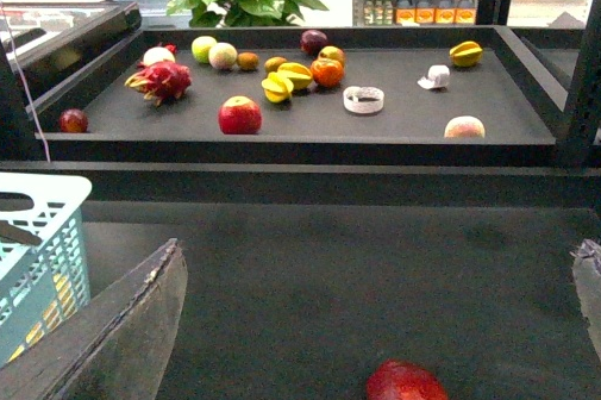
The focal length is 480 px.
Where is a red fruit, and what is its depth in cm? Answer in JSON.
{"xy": [407, 395], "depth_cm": 47.0}
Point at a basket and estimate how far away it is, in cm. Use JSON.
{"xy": [19, 260], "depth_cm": 47.2}
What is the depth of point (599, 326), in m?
0.090
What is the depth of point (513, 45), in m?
1.312
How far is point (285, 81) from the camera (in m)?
1.182
